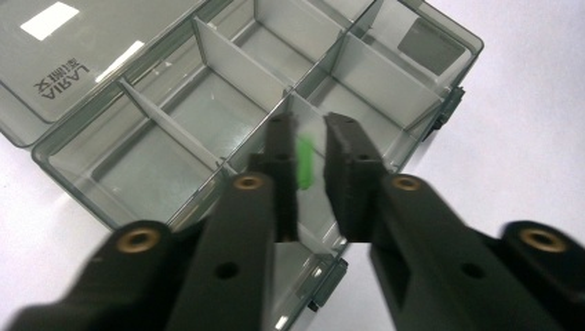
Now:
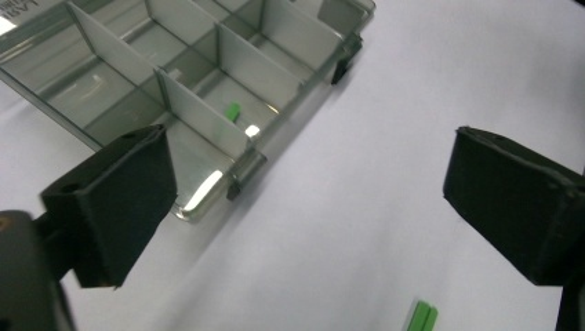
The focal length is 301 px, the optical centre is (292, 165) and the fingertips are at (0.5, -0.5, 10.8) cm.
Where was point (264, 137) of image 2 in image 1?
[347, 245]
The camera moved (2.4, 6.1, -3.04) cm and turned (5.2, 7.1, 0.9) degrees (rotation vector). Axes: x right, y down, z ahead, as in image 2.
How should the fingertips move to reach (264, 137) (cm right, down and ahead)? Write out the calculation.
Same point in image 1: (347, 245)
Lens distortion: small
With the camera's turn undone = (347, 245) rotated by (-5.2, -7.1, -0.9) degrees = (312, 273)
Disparity in y = 273 - 137 = 136 px
Pixels from centre = 273 - 165 = 108 px
Depth = (focal length · move down - pixels from centre · move ahead) / disparity = (301 · 6.1 - 108 · (-3.04)) / 136 = (1836.1 - (-328.32)) / 136 = 2164.42 / 136 = 15.9 cm
Right of the camera = (x - centre x) · depth / focal length = (264 - 292) · 15.9 / 301 = -1.5 cm
Down from the camera = (y - centre y) · depth / focal length = (137 - 165) · 15.9 / 301 = -1.5 cm
From the fingertips = (right, down, depth) - fingertips = (-1.5, -1.5, 15.9) - (0.5, -0.5, 10.8) = (-2.0, -1.0, 5.1) cm
Between the fingers? no
